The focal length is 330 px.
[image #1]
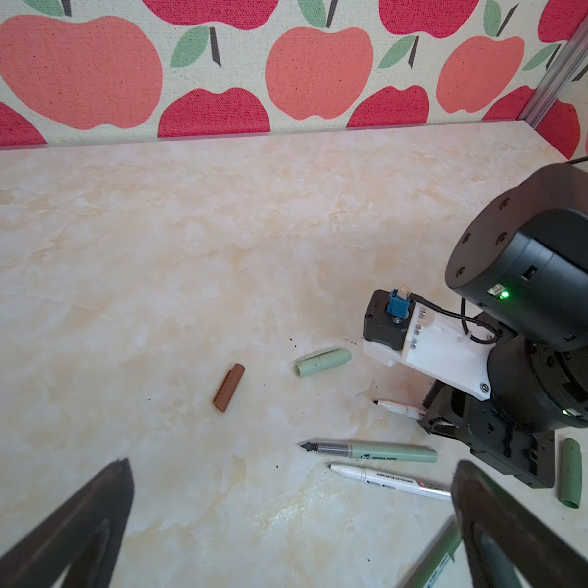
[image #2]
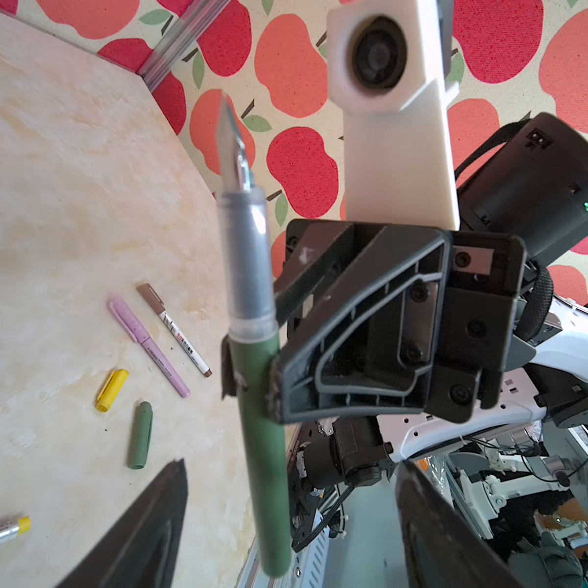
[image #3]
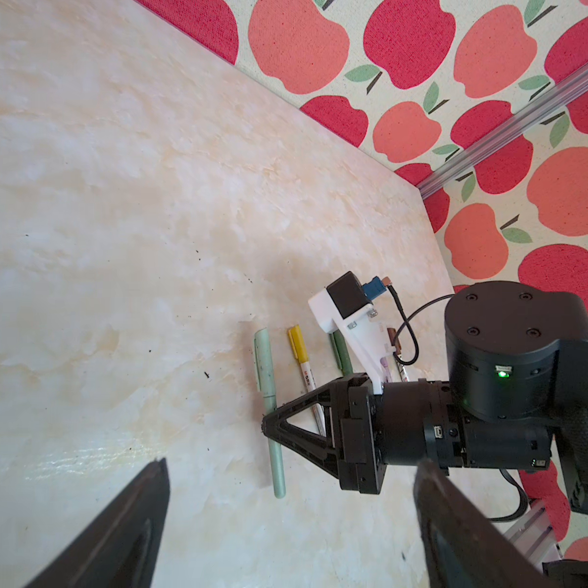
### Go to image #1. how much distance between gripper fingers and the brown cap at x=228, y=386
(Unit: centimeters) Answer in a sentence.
It measures 21.5 cm.

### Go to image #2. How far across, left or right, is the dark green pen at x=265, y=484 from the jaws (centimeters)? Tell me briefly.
Something like 0.6 cm left.

